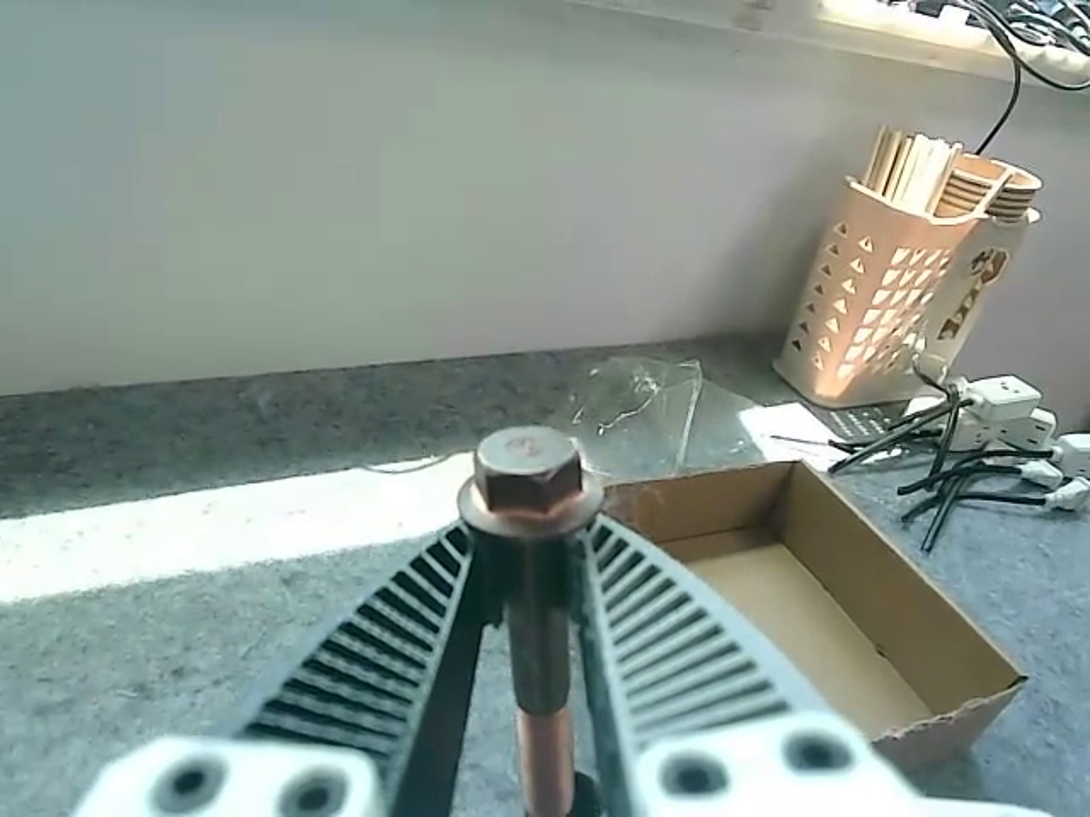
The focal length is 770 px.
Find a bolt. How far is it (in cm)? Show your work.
Location: (528, 468)
Edges: (476, 471), (581, 471)
Apparent size = 581 − 476 = 105 px
True size ≈ 1.6 cm
Depth = focal length × true size ÷ apparent size = 770 × 1.6 ÷ 105 = 11.7 cm
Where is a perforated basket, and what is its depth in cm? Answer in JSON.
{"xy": [898, 281], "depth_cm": 57.1}
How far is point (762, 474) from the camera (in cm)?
42.5
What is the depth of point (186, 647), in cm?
31.4
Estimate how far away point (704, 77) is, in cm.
52.3
